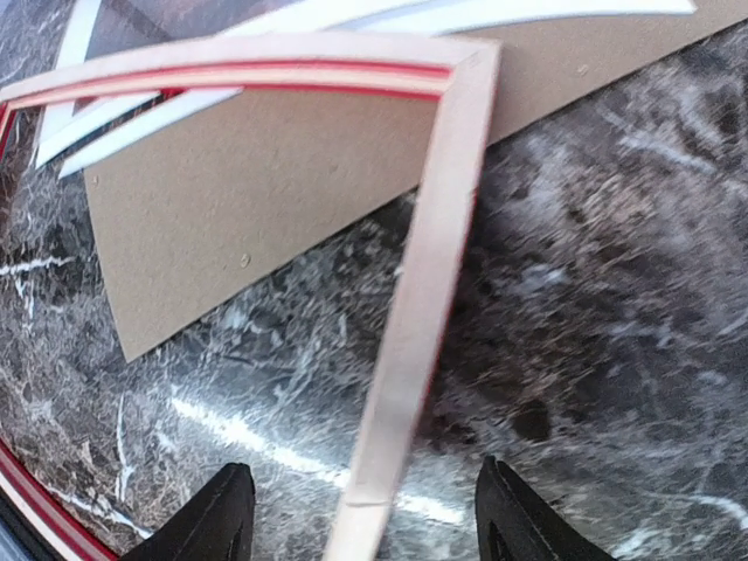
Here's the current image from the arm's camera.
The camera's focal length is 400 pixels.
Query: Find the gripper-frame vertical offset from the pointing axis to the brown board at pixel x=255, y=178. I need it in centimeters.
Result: up by 5.4 centimeters
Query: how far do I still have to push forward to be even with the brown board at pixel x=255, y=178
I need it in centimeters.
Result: about 11.8 centimeters
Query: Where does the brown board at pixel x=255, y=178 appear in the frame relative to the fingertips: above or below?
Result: above
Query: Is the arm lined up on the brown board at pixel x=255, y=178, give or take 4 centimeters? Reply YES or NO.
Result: NO
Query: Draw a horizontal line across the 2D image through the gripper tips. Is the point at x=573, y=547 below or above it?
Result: below
